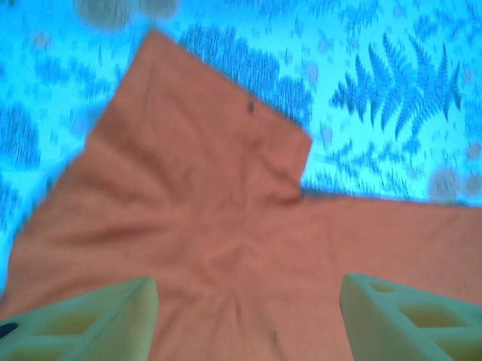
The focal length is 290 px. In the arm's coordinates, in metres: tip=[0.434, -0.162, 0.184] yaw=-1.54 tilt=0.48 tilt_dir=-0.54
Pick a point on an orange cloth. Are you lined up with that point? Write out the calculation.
Orange cloth: at (179, 195)
Going straight down, the gripper lands at: (195, 212)
Error right in the picture ~ -0.013 m
Error up in the picture ~ 0.015 m
Picture right, in the arm's axes = (cos(yaw), sin(yaw)) = (cos(-1.54), sin(-1.54)) = (0.031, -1.000)
Picture up, in the arm's axes = (-sin(yaw), cos(yaw)) = (1.000, 0.031)
Move = error right * picture right + error up * picture up = -0.013 * (0.031, -1.000) + 0.015 * (1.000, 0.031) = (0.015, 0.013) m
Target = tip + move = (0.434, -0.162) + (0.015, 0.013) = (0.449, -0.149) m
Distance to move = sqrt(0.015**2 + 0.013**2) = 0.01985 m
Lined up (within 0.02 m)? 0.01985 < 0.02, so yes
